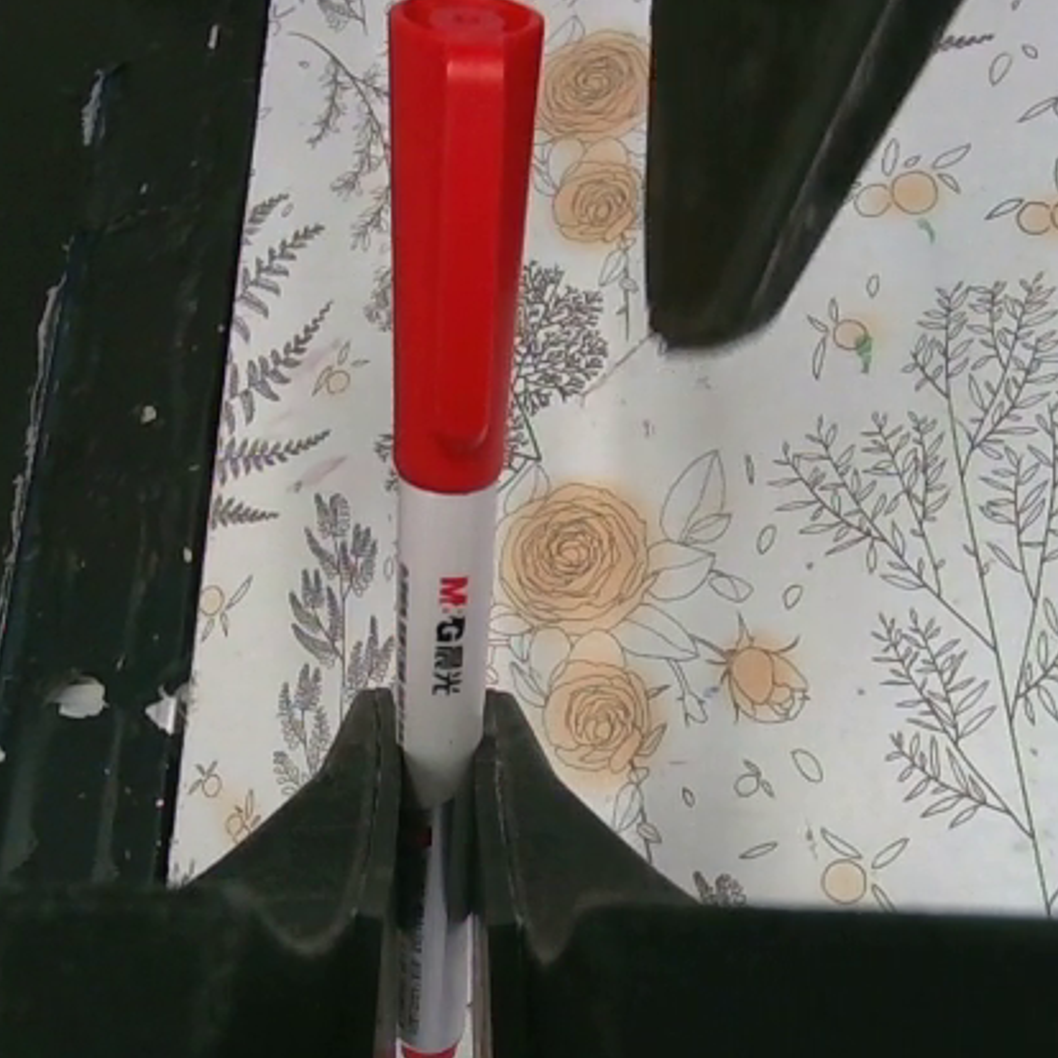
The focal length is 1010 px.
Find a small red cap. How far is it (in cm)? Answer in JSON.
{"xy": [466, 47], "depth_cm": 7.5}
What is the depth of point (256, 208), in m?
0.322
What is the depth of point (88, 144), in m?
0.357
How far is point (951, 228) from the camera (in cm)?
24.9
